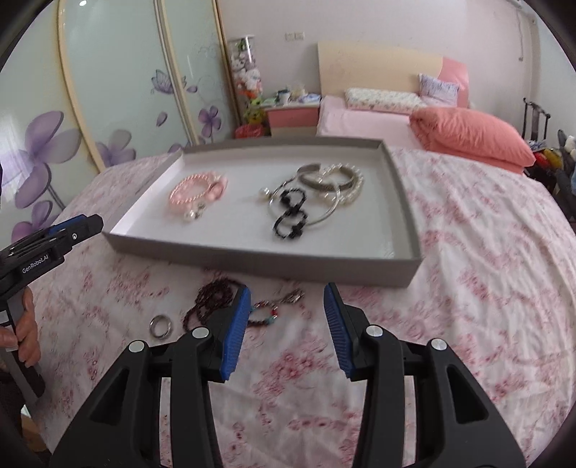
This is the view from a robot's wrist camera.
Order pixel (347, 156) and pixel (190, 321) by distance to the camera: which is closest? pixel (190, 321)
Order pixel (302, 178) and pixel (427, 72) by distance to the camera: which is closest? pixel (302, 178)
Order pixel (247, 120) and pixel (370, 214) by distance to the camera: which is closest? pixel (370, 214)
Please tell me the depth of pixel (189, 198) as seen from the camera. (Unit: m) 0.245
